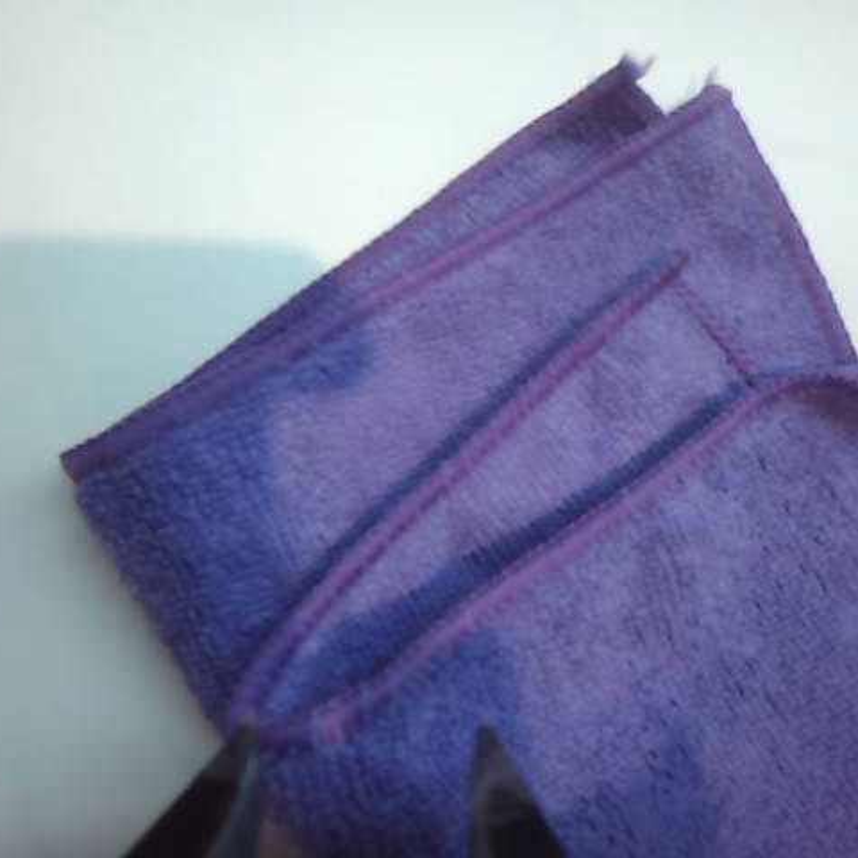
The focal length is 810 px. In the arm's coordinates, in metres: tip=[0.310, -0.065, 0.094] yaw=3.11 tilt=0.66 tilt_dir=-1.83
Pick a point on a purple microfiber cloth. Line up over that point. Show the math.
Purple microfiber cloth: at (742, 662)
Spot straight below the gripper: (346, 694)
Error right in the picture ≈ 0.075 m
Error up in the picture ≈ 0.003 m
Picture right, in the arm's axes = (cos(yaw), sin(yaw)) = (cos(3.11), sin(3.11)) = (-1.000, 0.032)
Picture up, in the arm's axes = (-sin(yaw), cos(yaw)) = (-0.032, -1.000)
Move = error right × picture right + error up × picture up = 0.075 × (-1.000, 0.032) + 0.003 × (-0.032, -1.000) = (-0.075, -0.001) m
New position = tip + move = (0.310, -0.065) + (-0.075, -0.001) = (0.235, -0.066) m
Distance to move = √((-0.075)² + (-0.001)²) = 0.075 m
Lined up already (within 0.02 m)? 0.075 ≥ 0.02, so no
